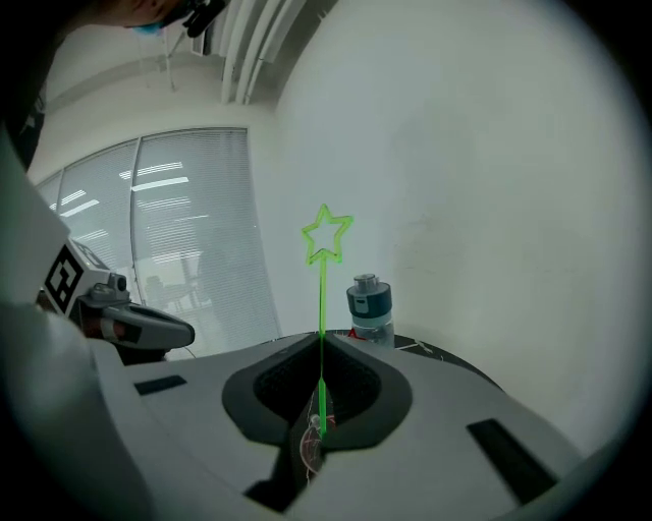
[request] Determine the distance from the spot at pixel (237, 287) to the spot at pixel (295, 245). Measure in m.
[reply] About 0.631 m apart.
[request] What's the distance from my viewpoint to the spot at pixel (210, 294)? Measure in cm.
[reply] Close to 103.4 cm.
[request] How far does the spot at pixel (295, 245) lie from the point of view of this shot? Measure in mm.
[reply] 984 mm.
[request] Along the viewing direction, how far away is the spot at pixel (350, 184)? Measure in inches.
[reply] I'd estimate 23.6 in.
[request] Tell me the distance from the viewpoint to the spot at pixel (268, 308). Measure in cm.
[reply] 125.5 cm, roughly.
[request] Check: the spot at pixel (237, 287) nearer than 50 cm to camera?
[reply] no
